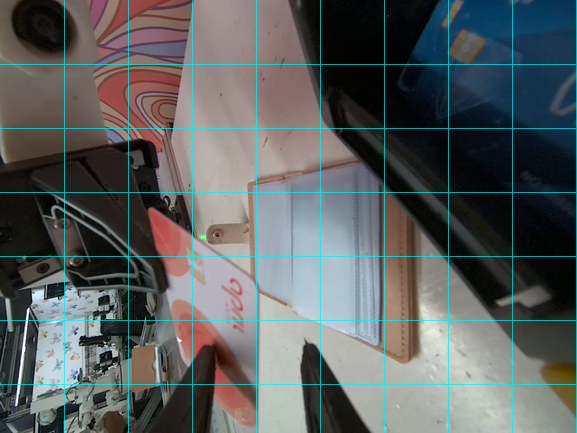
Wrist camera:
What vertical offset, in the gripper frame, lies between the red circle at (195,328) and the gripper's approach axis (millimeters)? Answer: 5 up
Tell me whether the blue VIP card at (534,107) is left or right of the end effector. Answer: right
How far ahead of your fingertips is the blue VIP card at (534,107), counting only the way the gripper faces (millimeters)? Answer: 25
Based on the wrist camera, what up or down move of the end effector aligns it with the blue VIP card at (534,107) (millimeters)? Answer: 80 up
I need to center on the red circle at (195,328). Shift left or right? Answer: left
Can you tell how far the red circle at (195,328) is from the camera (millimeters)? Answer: 99
